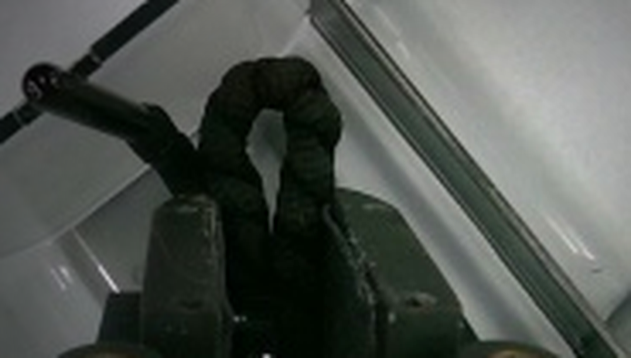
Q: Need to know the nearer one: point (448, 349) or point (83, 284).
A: point (448, 349)
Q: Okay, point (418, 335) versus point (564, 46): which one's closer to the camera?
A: point (418, 335)
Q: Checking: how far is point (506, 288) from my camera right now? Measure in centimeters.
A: 10.9
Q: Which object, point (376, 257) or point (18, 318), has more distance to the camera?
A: point (18, 318)
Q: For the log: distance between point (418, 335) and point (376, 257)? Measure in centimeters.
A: 1.1
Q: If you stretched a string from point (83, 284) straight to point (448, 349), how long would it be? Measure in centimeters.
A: 6.3
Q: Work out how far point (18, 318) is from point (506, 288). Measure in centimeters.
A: 7.3
